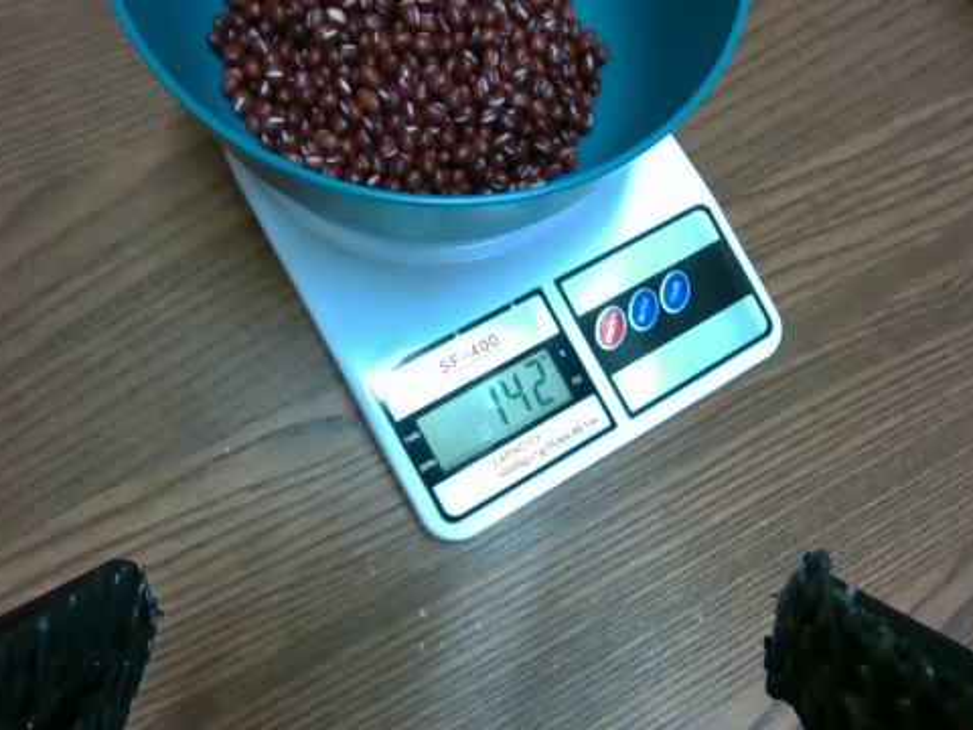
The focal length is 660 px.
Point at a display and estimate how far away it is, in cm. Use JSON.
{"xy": [524, 392], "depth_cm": 22.5}
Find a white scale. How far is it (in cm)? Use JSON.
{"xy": [534, 341], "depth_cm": 22.8}
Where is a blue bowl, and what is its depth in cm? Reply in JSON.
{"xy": [667, 37], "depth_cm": 20.4}
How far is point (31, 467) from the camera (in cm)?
22.0
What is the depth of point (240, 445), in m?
0.229
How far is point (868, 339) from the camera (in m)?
0.265
